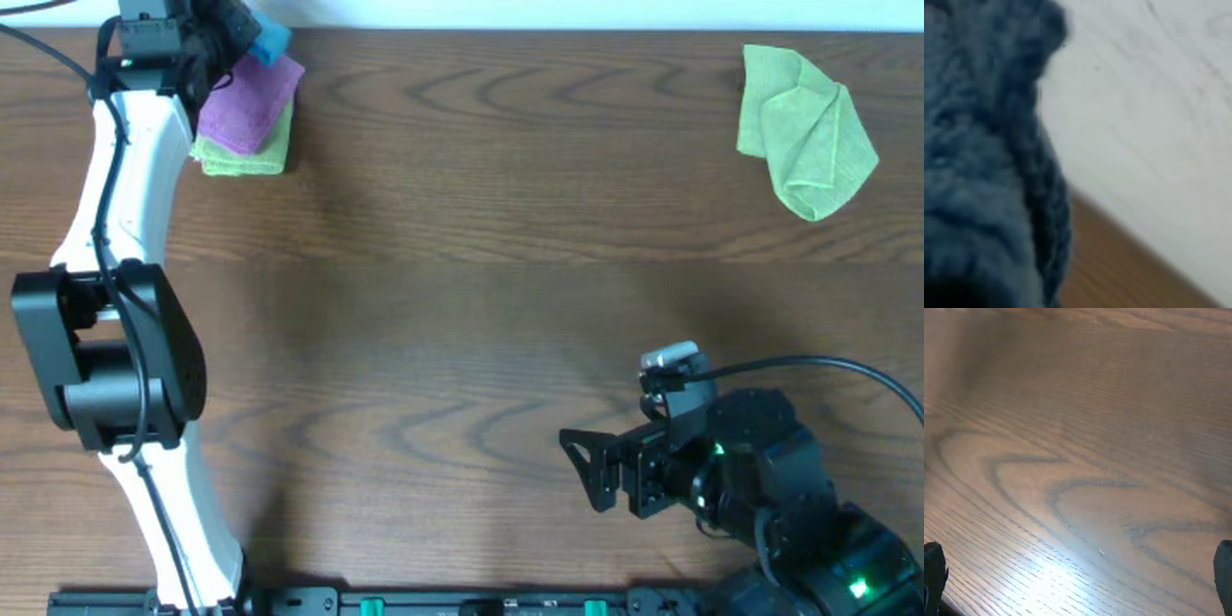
camera-to-point at <1149, 64> distance: 28.1 cm
the point at <1138, 236>–the point at <1215, 210> distance: 8.2 cm
the point at <1182, 173> camera depth: 36.0 cm
the point at <1167, 10> depth value: 24.8 cm
distance from the point at <1112, 26> to the point at <1130, 139>: 10.1 cm
line length the point at <1182, 173> to the point at <1149, 64>: 10.9 cm
